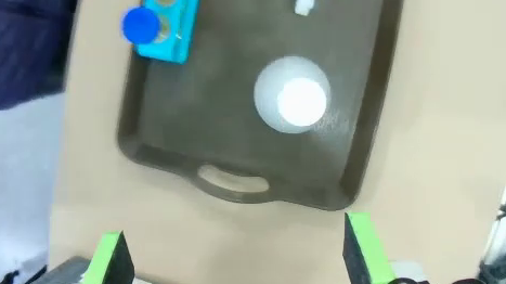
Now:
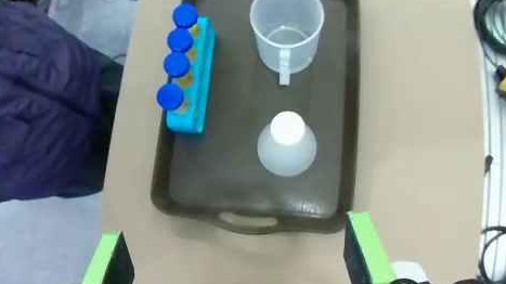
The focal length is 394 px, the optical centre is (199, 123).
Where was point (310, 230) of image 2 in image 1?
[307, 204]
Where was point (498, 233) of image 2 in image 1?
[502, 214]
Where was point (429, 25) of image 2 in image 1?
out of view
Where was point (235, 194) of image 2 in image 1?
[220, 144]
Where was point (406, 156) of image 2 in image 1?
[435, 127]
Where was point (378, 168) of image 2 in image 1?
[400, 136]
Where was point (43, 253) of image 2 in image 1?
[18, 133]
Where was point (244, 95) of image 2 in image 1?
[244, 18]
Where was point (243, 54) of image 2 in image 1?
out of view
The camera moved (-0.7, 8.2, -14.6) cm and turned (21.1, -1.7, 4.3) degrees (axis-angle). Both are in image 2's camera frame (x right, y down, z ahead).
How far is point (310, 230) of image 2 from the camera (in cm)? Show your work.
Match in image 1: (307, 204)
Lens distortion: too large to triangulate
Depth ≈ 51.1 cm
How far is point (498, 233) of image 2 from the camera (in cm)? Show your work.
Match in image 1: (502, 214)
Lens distortion: too large to triangulate
Depth ≈ 56.8 cm
